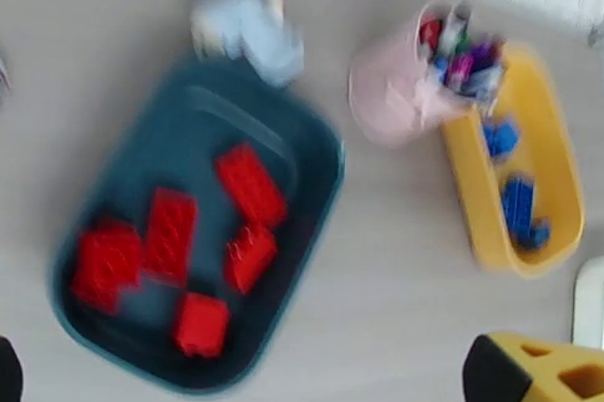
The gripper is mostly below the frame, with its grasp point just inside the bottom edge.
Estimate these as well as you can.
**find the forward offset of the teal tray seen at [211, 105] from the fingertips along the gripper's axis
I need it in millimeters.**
353 millimeters.

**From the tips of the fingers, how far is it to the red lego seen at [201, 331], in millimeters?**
Around 304 millimeters, I'd say.

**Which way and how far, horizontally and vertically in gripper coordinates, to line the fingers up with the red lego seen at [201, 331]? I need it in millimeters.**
The in-plane displacement from the gripper axis to the red lego seen at [201, 331] amounts to 19 millimeters to the left and 225 millimeters down.

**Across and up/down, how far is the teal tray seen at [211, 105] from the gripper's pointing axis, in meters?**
Move the gripper 0.012 meters to the left and 0.107 meters down.

